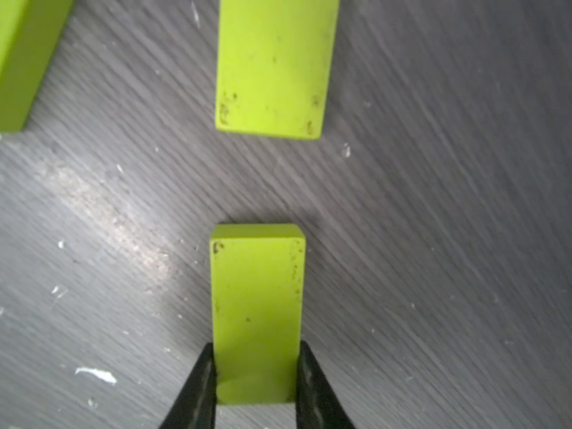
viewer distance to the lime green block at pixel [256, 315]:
3.0 in
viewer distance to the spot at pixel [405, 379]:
4.5 in
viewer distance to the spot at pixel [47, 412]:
3.5 in
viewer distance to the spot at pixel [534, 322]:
4.7 in
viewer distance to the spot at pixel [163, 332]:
3.5 in
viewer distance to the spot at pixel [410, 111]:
3.4 in
